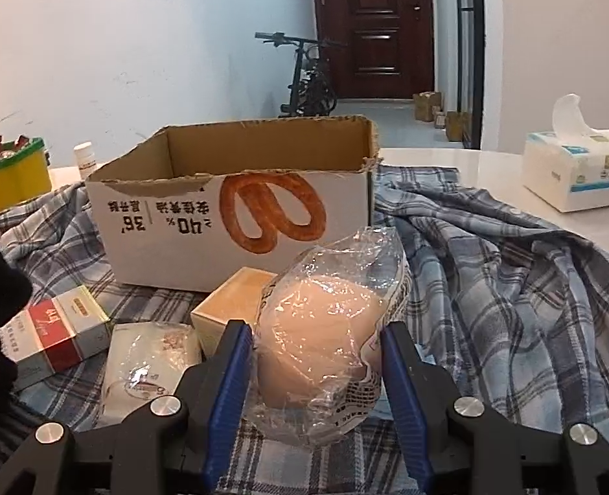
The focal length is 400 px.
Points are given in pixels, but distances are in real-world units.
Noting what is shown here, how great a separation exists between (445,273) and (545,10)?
55.10 inches

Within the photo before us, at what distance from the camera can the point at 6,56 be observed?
2.178 ft

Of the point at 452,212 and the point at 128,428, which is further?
the point at 452,212

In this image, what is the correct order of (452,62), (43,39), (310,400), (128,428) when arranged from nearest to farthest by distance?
(128,428) → (310,400) → (43,39) → (452,62)

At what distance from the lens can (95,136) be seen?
3.415 ft

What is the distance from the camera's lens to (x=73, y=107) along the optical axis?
3.047 feet

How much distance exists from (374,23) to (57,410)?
4114 mm

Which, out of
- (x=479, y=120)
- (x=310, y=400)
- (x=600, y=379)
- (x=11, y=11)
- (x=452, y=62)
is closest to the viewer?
(x=310, y=400)

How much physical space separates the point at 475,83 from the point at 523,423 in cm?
248.0

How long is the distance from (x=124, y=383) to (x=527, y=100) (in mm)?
1552

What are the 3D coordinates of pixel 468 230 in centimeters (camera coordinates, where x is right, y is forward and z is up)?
(13.2, 30.2, 1.2)

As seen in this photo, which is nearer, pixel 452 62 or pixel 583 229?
pixel 583 229

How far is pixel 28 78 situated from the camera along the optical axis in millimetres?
752

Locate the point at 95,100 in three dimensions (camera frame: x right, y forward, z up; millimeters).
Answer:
(-626, 1012, 429)

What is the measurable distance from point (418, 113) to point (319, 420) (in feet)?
11.48

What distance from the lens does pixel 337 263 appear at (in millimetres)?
134

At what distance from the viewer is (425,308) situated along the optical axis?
24.6 cm

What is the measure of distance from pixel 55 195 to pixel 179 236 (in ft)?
0.79

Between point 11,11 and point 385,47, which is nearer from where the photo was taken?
point 11,11

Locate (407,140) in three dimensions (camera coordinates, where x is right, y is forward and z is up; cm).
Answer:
(76.2, 280.0, 78.2)

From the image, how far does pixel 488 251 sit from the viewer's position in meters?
0.27

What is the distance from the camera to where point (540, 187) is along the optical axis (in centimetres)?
38.2

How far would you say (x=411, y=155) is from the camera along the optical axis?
518mm
